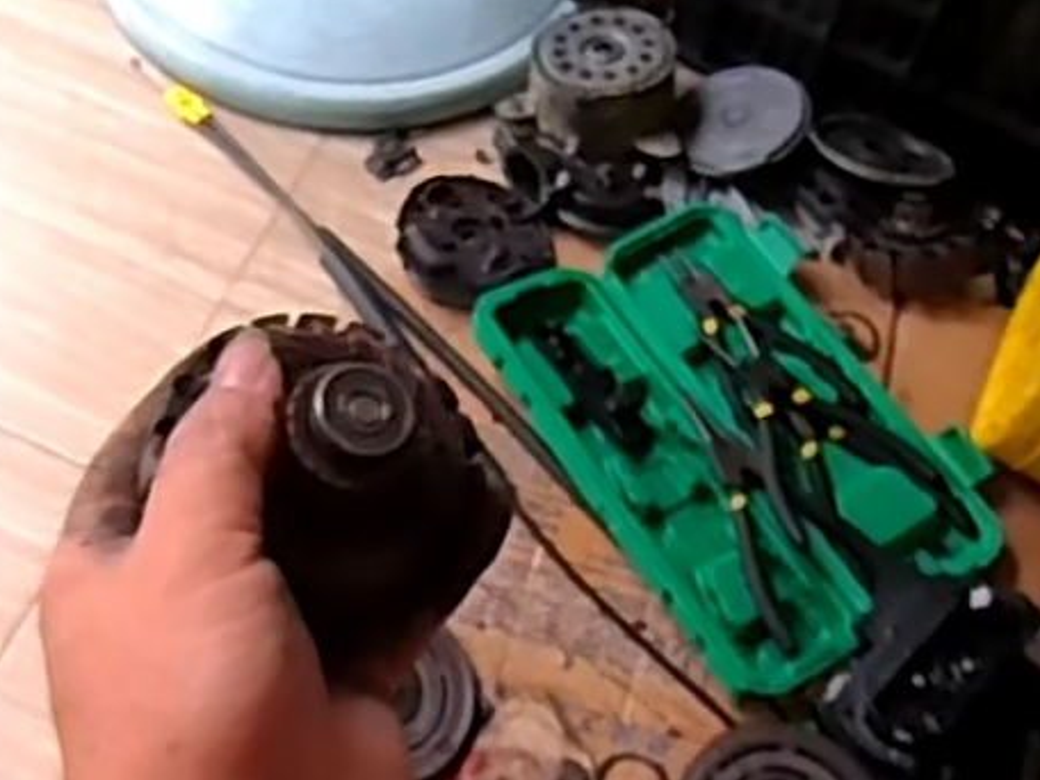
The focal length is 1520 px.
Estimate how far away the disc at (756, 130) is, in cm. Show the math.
Edges: (693, 125), (810, 125)
Real size ≈ 8.0 cm
Apparent size = 810 - 693 = 117 px
Distance = focal length · real size / apparent size = 1520 · 8.0 / 117 = 103.9 cm
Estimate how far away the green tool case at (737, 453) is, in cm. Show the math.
Edges: (557, 267), (837, 670)
Real size ≈ 29.7 cm
Apparent size = √((837 - 557)² + (670 - 267)²) = 491 px
Distance = focal length · real size / apparent size = 1520 · 29.7 / 491 = 91.9 cm
